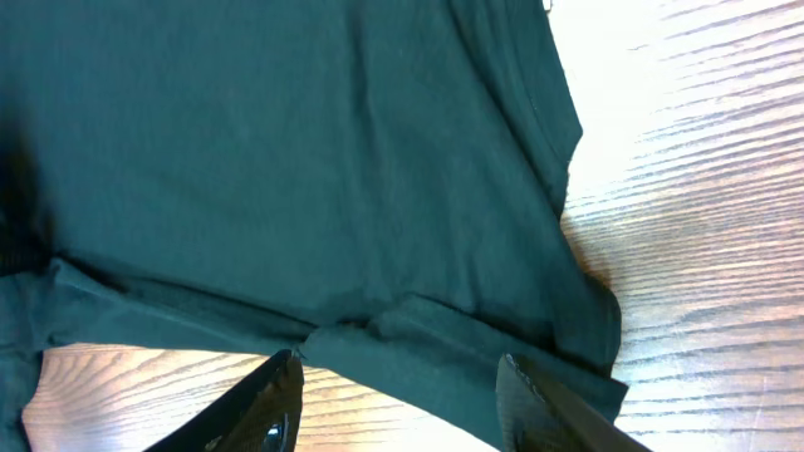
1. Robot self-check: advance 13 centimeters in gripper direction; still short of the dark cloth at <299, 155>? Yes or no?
Yes
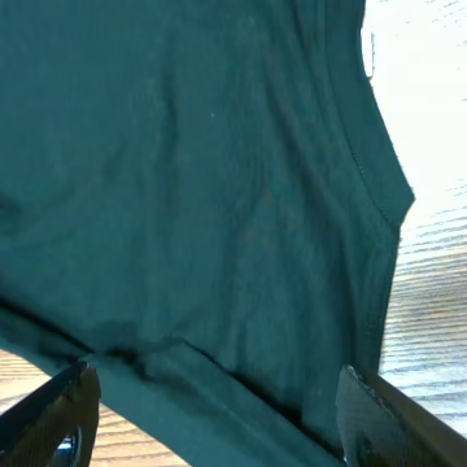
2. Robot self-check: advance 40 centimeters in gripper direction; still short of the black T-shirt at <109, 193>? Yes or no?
No
